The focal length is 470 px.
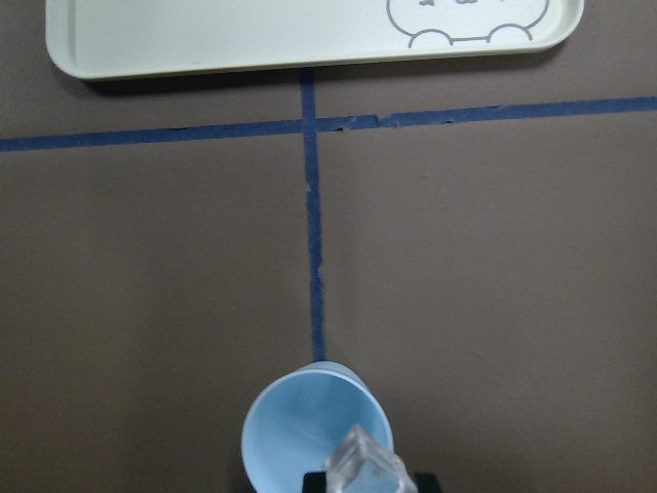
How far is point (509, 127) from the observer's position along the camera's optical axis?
32.8 cm

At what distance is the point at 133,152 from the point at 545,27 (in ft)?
1.00

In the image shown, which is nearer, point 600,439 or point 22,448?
point 600,439

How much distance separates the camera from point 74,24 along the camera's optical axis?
13.84 inches

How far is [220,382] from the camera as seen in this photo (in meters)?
0.33

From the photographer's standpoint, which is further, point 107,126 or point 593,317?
point 107,126

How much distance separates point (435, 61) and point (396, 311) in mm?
177

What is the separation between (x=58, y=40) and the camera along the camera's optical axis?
34.8 centimetres

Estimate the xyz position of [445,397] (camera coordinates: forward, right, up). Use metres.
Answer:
(0.320, 0.078, -0.103)

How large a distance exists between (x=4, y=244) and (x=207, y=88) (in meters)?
0.19

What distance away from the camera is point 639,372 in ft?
1.03

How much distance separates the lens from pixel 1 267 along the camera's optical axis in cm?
34.5

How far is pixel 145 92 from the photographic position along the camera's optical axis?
1.135 ft

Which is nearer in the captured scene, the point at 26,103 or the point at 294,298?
the point at 294,298

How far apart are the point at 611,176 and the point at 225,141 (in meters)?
0.27

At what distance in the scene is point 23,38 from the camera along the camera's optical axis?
1.164ft

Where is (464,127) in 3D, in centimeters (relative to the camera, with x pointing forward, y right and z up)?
(33.0, 9.3, 8.1)

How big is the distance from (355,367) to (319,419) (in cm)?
4.2

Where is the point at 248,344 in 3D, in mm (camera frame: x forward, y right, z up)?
(330, -56, -69)

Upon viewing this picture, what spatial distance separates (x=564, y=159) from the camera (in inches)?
12.76

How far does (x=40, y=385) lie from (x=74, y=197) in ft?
0.45
